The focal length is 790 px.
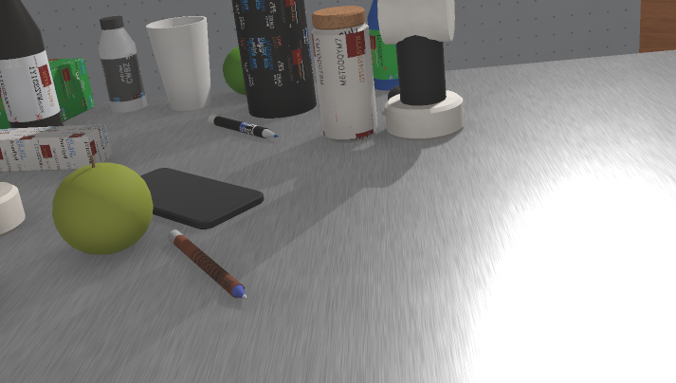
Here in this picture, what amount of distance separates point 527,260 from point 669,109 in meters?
0.384

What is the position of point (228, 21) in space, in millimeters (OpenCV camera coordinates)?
(-191, -299, 1385)

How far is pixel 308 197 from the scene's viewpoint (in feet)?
2.398

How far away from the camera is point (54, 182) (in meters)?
0.846

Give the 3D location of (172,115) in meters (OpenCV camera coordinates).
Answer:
(-0.219, -0.101, 1.046)

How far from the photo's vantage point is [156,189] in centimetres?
77.1

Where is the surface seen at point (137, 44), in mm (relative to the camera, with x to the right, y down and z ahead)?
(-356, -262, 1407)

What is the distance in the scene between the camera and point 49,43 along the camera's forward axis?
1414 millimetres

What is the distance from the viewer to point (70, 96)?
108.1 centimetres

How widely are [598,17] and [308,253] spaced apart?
93.9cm

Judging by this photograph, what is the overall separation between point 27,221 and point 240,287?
0.294 meters

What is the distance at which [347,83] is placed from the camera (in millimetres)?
833

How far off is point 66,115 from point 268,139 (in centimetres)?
33.8

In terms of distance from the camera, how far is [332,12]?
825 millimetres

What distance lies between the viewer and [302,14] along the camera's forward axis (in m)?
0.962

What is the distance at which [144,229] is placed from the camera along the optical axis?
2.152 ft
